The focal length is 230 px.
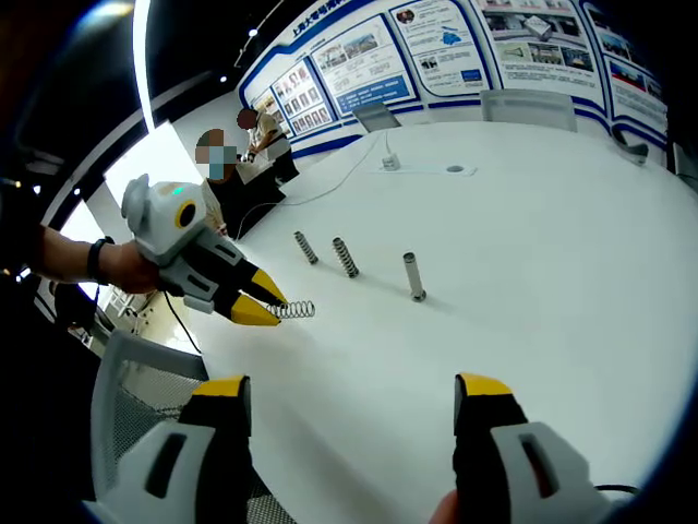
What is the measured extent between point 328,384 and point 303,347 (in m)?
0.060

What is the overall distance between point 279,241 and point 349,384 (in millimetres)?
360

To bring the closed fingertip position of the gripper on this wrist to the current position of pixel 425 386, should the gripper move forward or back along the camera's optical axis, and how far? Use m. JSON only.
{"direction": "forward", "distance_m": 0.042}

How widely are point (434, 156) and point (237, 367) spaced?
62.7 centimetres

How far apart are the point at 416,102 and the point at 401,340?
7.838ft

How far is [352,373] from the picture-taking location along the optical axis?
0.661 feet

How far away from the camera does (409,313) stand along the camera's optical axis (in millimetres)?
228

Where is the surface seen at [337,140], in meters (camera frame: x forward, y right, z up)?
(2.829, -0.223, 1.815)

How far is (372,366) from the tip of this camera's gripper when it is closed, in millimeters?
81

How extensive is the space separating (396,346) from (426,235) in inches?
6.69

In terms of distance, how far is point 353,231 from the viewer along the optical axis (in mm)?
384

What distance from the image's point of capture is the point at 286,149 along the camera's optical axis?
82.69 inches

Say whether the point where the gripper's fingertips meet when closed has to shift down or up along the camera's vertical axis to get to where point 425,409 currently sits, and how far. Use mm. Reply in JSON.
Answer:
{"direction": "down", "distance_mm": 49}

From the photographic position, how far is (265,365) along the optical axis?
9.64 inches

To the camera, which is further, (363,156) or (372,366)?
(363,156)

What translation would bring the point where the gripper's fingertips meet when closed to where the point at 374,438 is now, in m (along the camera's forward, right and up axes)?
(0.023, 0.013, -0.073)

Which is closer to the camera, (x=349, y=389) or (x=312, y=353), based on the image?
(x=349, y=389)

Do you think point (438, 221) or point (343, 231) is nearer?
point (438, 221)

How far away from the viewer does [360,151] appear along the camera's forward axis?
82.8cm

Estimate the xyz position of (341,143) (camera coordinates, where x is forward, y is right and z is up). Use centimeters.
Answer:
(283.4, -16.1, 175.9)

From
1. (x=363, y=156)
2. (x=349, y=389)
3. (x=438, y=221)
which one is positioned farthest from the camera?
(x=363, y=156)

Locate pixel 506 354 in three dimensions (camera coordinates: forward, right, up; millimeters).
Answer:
(155, 131, -71)

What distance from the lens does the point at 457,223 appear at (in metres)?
0.303

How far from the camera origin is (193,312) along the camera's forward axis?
41.0 cm

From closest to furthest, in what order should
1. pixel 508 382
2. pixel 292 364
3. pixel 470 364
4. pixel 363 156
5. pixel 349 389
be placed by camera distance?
pixel 508 382 < pixel 470 364 < pixel 349 389 < pixel 292 364 < pixel 363 156

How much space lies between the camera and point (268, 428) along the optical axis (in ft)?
0.592

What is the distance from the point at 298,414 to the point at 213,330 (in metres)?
0.245
